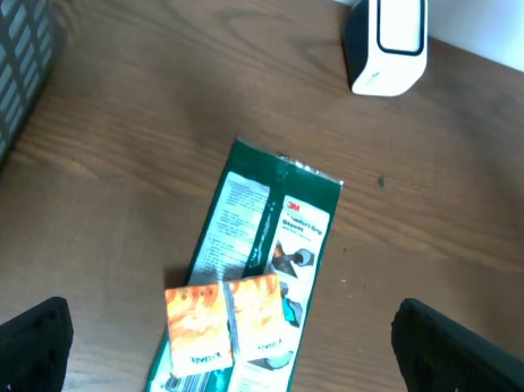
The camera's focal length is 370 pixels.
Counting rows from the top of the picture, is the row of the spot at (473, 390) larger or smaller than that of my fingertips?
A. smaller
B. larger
B

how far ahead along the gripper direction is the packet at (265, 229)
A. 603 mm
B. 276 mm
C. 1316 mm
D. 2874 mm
B

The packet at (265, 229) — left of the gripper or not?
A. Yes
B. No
B

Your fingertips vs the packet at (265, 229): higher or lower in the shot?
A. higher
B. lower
B

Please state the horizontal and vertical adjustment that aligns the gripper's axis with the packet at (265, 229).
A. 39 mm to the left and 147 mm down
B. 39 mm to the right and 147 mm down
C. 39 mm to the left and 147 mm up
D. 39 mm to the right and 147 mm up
B

